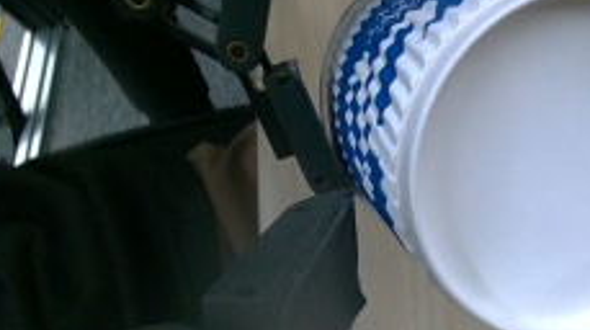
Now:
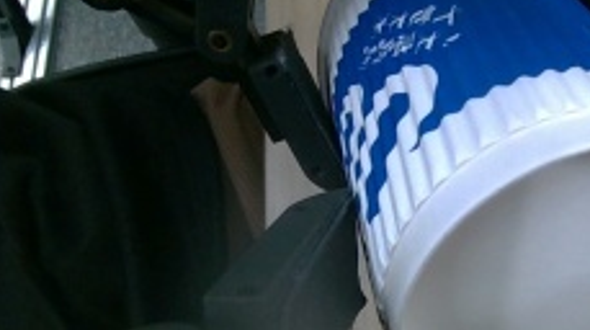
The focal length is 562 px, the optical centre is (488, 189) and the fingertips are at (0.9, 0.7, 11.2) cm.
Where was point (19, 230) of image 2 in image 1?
[19, 291]
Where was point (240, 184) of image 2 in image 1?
[235, 236]
